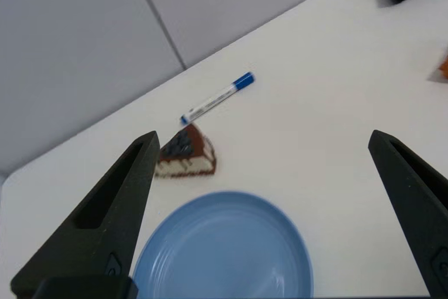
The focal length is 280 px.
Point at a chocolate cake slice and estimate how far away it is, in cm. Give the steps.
Pixel: (188, 158)
Endpoints: (182, 129), (186, 176)
Apparent size = sqrt((186 - 182)^2 + (176 - 129)^2) = 47 px
Real size: about 6.7 cm
Depth = focal length * real size / apparent size = 280 * 6.7 / 47 = 39.9 cm
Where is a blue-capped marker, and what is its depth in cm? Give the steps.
Pixel: (245, 80)
Endpoints: (181, 121), (252, 75)
Apparent size = sqrt((252 - 181)^2 + (121 - 75)^2) = 85 px
Real size: about 14.4 cm
Depth = focal length * real size / apparent size = 280 * 14.4 / 85 = 47.4 cm
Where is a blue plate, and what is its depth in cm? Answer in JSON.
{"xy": [224, 252], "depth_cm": 32.3}
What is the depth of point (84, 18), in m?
0.436
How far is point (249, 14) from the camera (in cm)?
56.3
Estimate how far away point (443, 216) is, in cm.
7.6
